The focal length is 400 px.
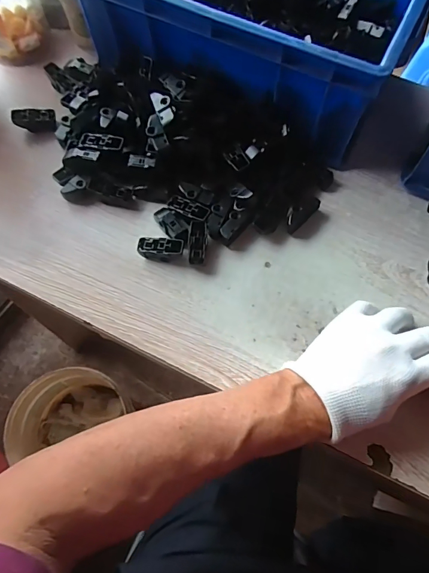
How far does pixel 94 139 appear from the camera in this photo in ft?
1.431

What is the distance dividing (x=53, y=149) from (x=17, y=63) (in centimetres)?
14.5

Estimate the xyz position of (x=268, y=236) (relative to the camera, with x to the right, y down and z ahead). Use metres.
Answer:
(0.058, -0.052, 0.427)

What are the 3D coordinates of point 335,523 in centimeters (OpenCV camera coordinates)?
(28.7, 56.0, 89.7)

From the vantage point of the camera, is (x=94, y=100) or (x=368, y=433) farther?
(x=94, y=100)

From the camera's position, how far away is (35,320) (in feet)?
3.759

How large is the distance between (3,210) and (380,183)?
419mm

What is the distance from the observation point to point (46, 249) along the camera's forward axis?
16.62 inches

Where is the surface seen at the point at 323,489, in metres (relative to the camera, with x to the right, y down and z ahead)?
(0.291, 0.543, 1.018)

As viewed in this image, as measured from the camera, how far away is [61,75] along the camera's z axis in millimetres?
496

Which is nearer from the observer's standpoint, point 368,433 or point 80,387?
point 368,433

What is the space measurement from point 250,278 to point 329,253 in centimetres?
8.9

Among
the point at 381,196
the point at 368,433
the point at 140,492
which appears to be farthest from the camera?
the point at 381,196

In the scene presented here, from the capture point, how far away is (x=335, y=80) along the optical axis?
1.216 ft

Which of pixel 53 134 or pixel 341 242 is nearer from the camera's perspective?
pixel 341 242

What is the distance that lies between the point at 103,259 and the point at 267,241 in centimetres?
17.4

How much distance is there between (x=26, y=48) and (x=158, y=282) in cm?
35.2

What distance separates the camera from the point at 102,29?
45.6 cm

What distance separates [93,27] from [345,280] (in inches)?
15.63

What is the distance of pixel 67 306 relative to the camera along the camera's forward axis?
0.397 meters

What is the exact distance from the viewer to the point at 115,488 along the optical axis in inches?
10.49

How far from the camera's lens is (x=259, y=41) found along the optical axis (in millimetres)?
372

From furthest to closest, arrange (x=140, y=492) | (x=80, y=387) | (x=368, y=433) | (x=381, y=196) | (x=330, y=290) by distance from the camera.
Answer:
(x=80, y=387), (x=381, y=196), (x=330, y=290), (x=368, y=433), (x=140, y=492)
